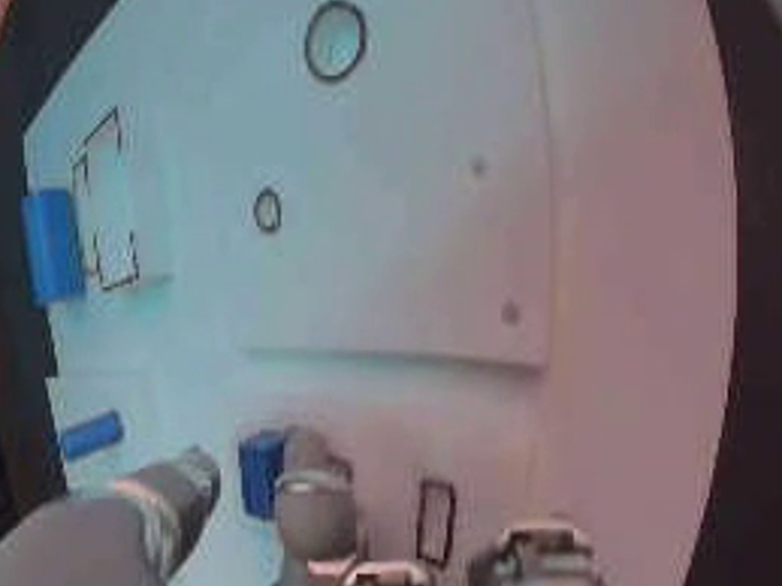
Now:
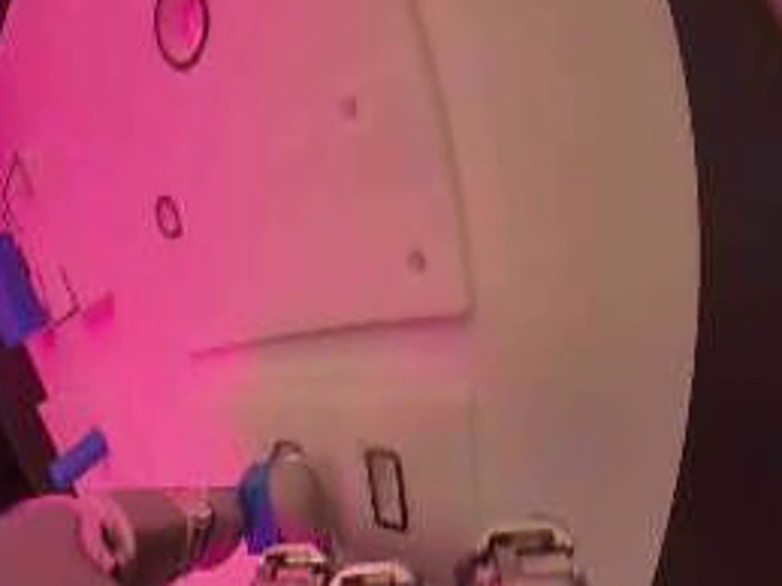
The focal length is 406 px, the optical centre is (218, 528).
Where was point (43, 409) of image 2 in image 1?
[53, 380]
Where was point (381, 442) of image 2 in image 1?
[440, 474]
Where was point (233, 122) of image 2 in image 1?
[364, 144]
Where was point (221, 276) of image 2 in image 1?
[313, 280]
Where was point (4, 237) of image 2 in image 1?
[61, 194]
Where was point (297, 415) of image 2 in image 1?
[349, 430]
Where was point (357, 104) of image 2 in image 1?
[486, 167]
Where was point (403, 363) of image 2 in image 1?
[473, 403]
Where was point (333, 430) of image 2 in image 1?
[387, 452]
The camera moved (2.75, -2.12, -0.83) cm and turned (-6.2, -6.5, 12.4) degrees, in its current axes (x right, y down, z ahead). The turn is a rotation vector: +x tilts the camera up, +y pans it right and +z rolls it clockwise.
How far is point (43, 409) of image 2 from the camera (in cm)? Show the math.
In image 1: (53, 380)
Lens distortion: too large to triangulate
Estimated depth ≈ 31.6 cm
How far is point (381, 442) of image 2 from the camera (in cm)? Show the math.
In image 1: (440, 474)
Lens distortion: too large to triangulate
Estimated depth ≈ 11.3 cm
